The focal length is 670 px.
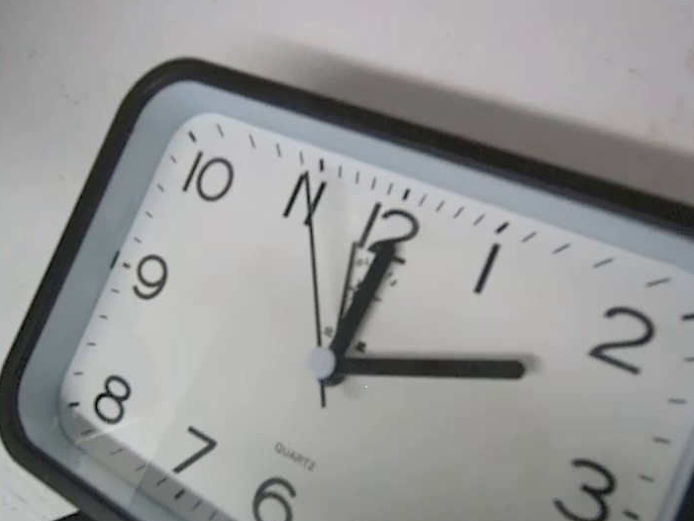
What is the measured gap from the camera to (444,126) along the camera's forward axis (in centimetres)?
17.8

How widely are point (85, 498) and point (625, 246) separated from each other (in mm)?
121

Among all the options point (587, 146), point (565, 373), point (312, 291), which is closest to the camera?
point (565, 373)

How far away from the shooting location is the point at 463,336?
0.419 ft

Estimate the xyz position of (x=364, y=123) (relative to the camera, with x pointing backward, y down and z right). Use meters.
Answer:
(-0.144, -0.026, 0.004)

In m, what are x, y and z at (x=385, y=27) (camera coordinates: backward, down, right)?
(-0.192, -0.059, 0.011)

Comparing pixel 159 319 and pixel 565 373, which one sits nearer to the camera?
pixel 565 373

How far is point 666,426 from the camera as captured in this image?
0.111 m

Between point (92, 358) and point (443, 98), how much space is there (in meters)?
0.108

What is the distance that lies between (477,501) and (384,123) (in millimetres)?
74

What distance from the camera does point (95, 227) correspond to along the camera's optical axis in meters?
0.162

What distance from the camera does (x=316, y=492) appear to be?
0.423 ft

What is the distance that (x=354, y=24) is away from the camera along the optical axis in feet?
0.644

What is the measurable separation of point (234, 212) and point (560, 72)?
0.285 ft

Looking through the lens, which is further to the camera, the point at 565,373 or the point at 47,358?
the point at 47,358

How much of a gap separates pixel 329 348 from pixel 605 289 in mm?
54

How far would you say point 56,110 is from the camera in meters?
0.230

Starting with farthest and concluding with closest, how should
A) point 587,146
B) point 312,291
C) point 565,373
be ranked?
point 587,146 > point 312,291 > point 565,373

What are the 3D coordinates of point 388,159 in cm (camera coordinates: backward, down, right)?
(-14.2, -1.9, 0.9)

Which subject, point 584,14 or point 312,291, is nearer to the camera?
point 312,291

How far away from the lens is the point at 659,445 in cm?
11.0

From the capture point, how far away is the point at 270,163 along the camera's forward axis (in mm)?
154

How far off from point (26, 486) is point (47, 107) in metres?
0.119
